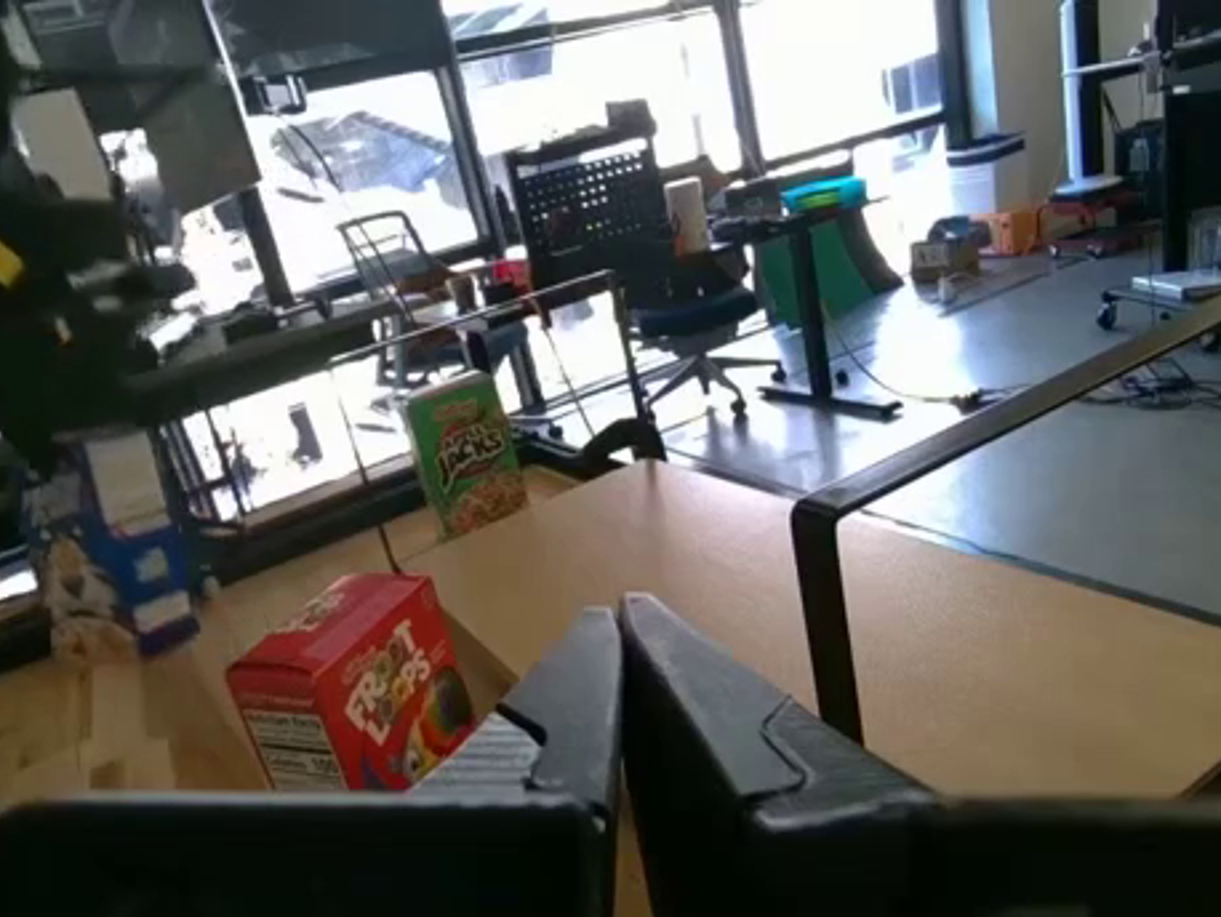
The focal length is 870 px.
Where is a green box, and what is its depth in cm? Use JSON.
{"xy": [457, 422], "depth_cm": 65.6}
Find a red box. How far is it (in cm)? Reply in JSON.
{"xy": [345, 683], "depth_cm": 29.4}
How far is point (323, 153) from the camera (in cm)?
357.5
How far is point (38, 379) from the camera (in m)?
0.440
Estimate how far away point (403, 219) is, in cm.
363.4
